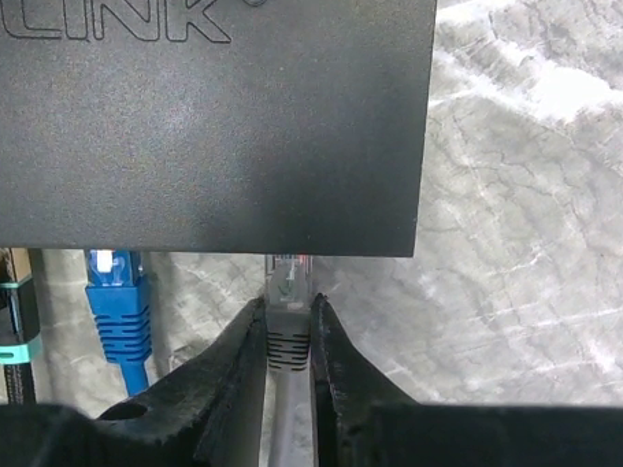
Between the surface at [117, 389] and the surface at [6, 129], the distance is 8.0 centimeters.
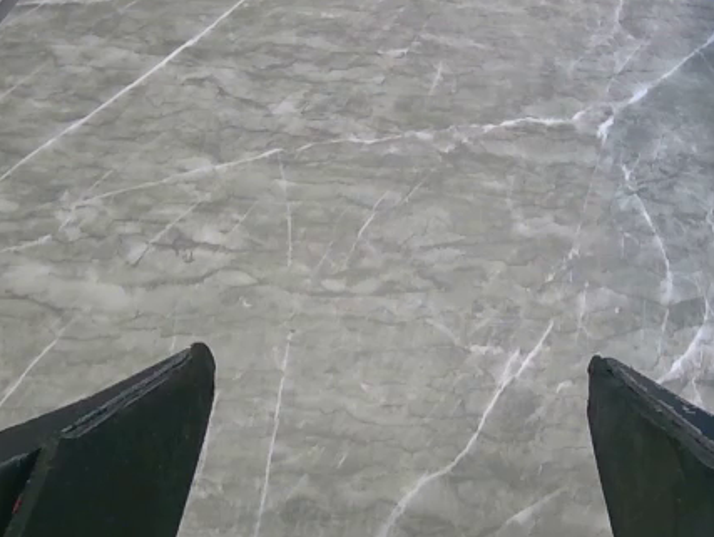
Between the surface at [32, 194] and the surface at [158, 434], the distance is 20.9 centimeters.
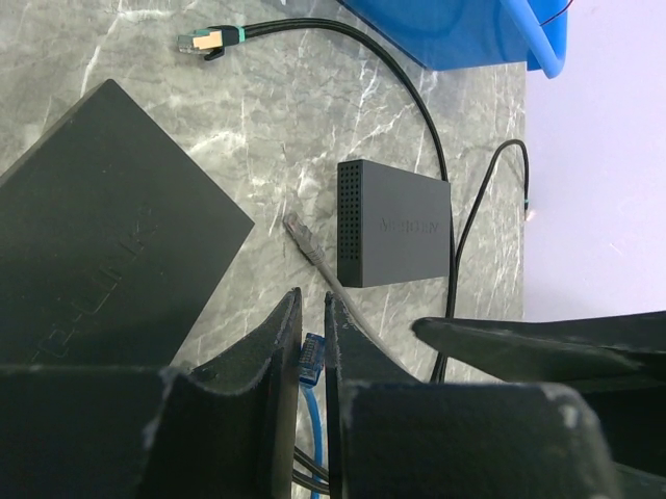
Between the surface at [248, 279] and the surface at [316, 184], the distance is 9.4 centimeters.
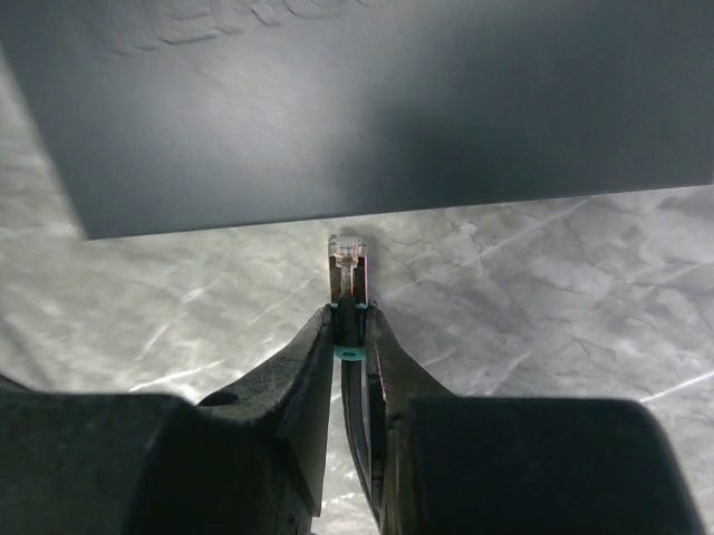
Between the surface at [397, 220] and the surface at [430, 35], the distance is 5.1 centimeters.
